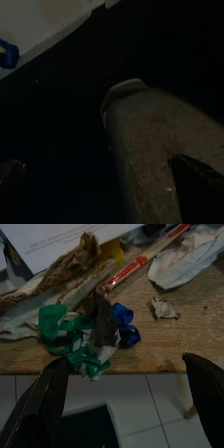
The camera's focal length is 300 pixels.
(1) The surface at 19,46 is it farther from camera than the surface at 191,166?
A) No
B) Yes
Solution: B
(2) dist the surface at 30,5 to the surface at 191,166?
A) 37 centimeters
B) 58 centimeters
C) 92 centimeters
D) 146 centimeters
Solution: A
(3) Would you say the surface at 20,28 sits under 57 centimeters away from the camera?
A) Yes
B) No
Solution: A
(4) What's the depth to the surface at 21,40?
A) 40 centimeters
B) 22 centimeters
Solution: A
(5) How far back from the lens is the surface at 17,7?
A) 39 centimeters
B) 345 centimeters
C) 81 centimeters
D) 167 centimeters
Solution: A
(6) Depth of the surface at 30,5 from the viewer?
A) 67 centimeters
B) 14 centimeters
C) 40 centimeters
D) 24 centimeters
Solution: C
